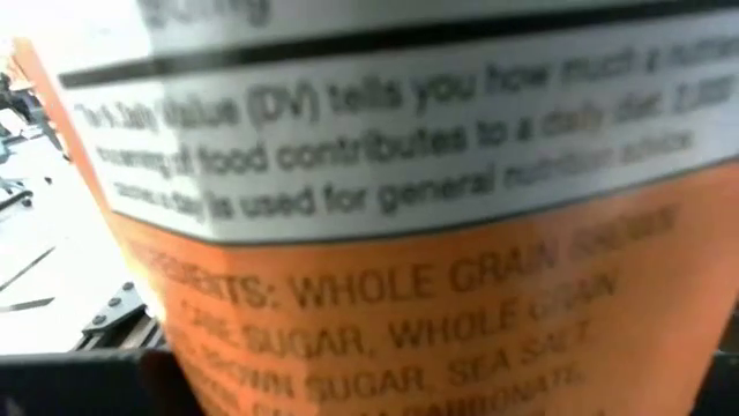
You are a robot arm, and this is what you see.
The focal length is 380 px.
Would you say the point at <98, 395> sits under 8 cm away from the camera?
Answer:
yes
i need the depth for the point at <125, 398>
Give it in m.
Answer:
0.037
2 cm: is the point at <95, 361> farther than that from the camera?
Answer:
yes
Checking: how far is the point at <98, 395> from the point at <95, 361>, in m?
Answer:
0.004
